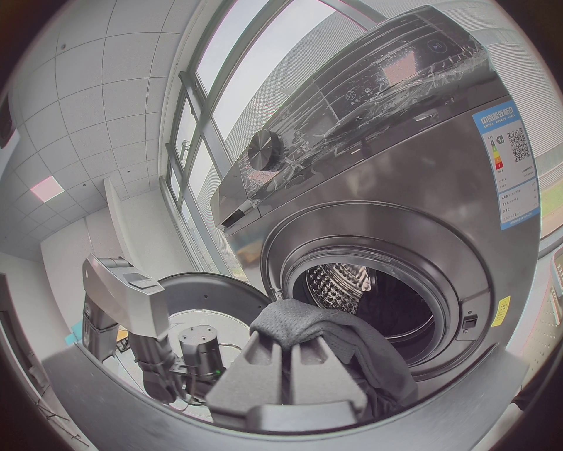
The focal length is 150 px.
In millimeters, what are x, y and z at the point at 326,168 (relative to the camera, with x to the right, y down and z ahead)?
(50, -64, 162)

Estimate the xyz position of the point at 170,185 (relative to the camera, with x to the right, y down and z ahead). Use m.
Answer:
(-2.821, -1.003, 3.265)

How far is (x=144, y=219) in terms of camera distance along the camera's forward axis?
2913mm

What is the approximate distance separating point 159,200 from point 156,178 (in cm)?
56.9

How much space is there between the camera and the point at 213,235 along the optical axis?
7.791 feet

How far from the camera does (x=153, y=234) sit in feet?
9.690

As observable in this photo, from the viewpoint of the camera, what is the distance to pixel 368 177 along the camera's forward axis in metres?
0.139

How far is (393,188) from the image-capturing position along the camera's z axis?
0.417 feet

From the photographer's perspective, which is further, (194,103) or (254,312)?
(194,103)

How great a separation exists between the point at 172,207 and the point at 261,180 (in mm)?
4077

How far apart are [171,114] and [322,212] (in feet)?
10.138

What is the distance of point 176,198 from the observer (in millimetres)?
3307

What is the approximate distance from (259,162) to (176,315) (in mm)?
374

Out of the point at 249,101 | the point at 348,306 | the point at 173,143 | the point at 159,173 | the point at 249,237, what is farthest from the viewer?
the point at 159,173

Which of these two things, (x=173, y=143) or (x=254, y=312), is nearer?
(x=254, y=312)

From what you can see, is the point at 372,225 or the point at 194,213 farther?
the point at 194,213

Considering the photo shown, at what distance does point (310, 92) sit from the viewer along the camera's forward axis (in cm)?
13.9

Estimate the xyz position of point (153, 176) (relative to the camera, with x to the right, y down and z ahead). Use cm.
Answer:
(-314.7, -117.4, 293.0)

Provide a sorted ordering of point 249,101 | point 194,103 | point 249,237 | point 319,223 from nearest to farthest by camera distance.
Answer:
1. point 319,223
2. point 249,237
3. point 249,101
4. point 194,103

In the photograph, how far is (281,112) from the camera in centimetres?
17.6

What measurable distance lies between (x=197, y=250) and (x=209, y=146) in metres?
2.725

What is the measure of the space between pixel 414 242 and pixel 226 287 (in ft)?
1.162

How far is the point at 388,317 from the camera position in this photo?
0.315 meters
